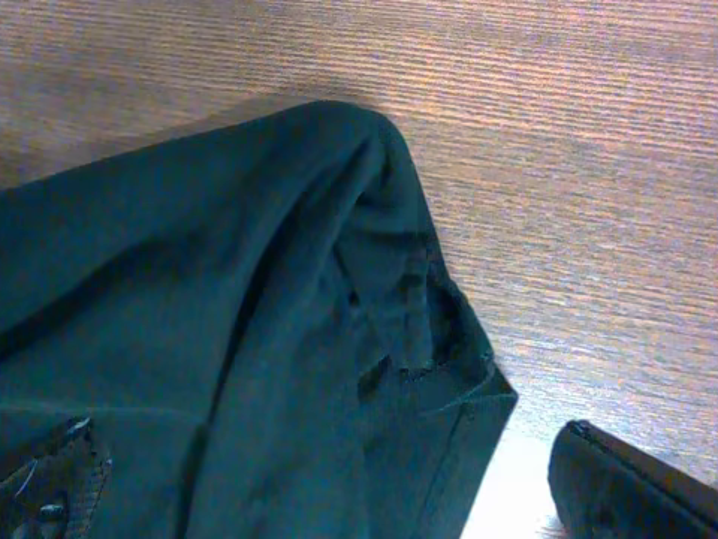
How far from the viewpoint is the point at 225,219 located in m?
0.205

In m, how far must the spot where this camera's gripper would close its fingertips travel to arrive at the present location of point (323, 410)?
0.120

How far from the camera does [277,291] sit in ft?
0.672

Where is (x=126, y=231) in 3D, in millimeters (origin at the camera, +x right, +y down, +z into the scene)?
(-101, -17, 204)

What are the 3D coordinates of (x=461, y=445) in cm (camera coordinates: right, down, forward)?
(4.4, 7.6, 21.4)

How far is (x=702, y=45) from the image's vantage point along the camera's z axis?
0.209m

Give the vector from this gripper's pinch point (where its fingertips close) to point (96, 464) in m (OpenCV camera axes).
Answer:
(-0.045, 0.004, -0.003)

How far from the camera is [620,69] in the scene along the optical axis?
0.209 meters

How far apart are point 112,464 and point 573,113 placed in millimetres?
254

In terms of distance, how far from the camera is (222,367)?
208 millimetres

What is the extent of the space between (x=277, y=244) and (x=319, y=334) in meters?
0.043

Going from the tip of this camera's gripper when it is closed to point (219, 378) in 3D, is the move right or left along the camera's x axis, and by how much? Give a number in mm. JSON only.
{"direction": "left", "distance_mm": 55}

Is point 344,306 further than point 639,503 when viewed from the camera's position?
Yes

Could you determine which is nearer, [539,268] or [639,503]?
[639,503]

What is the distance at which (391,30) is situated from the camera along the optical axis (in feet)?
0.685

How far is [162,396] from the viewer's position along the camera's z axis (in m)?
0.209

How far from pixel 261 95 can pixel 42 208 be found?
107 millimetres

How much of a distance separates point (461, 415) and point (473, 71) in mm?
148

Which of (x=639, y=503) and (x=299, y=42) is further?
(x=299, y=42)

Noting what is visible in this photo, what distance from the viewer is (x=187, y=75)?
210 millimetres

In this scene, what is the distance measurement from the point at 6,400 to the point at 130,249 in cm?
8.8

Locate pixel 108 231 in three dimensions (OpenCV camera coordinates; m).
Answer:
(-0.109, -0.017, 0.203)

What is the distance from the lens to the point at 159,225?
0.673ft

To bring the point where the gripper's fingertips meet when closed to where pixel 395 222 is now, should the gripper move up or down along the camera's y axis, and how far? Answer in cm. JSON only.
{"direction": "up", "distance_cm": 5.4}

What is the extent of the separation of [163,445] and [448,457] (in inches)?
4.99
